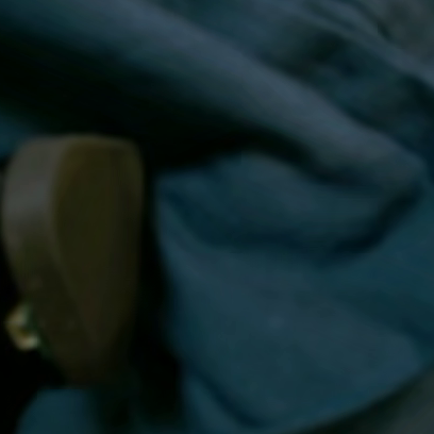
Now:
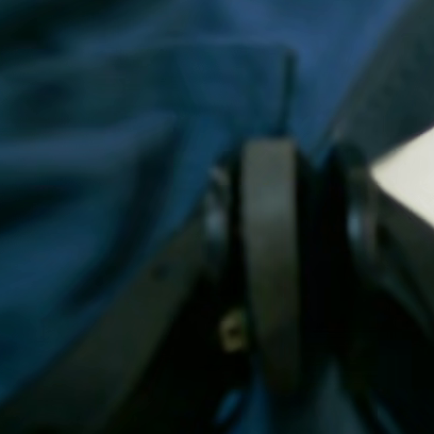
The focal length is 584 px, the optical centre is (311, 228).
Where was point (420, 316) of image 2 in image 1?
on the gripper
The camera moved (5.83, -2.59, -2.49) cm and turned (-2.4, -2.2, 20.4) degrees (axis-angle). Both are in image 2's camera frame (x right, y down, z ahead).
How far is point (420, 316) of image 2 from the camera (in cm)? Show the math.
Match in image 1: it moves with the camera, so can't triangulate
Estimated depth ≈ 7.7 cm
